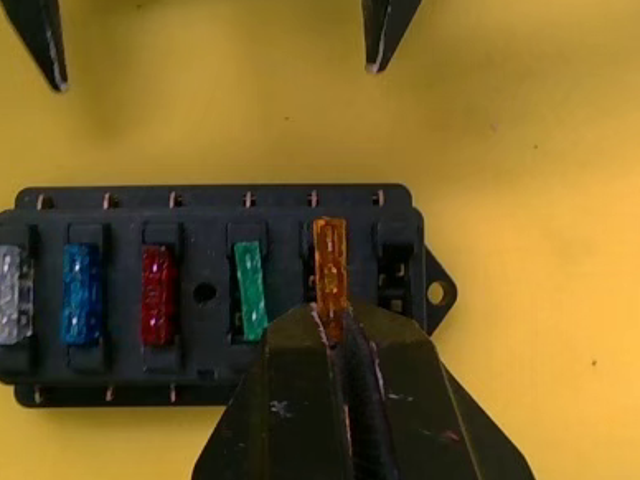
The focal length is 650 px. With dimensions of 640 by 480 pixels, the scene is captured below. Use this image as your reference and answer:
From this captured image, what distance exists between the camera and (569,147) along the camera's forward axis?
172 mm

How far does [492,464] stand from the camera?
6.5cm

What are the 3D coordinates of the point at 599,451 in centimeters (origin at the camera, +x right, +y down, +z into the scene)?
(6.9, 5.3, 16.3)

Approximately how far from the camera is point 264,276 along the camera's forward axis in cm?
13.6

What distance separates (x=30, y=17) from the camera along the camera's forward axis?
0.124 m

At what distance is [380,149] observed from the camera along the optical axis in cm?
16.5

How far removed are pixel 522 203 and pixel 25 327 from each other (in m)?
0.122

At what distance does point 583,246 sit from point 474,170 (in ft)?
0.112

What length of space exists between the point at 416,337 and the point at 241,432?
0.99 inches

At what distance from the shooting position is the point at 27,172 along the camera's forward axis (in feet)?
0.508

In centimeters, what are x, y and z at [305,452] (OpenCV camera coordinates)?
(-0.1, 2.0, 6.1)

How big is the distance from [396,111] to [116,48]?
0.073m

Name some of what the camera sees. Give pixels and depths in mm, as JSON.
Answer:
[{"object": "fuse box", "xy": [205, 301], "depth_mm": 135}, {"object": "orange fuse", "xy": [329, 261], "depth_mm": 118}]

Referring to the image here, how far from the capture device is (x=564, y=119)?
172 millimetres

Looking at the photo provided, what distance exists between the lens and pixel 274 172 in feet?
0.533
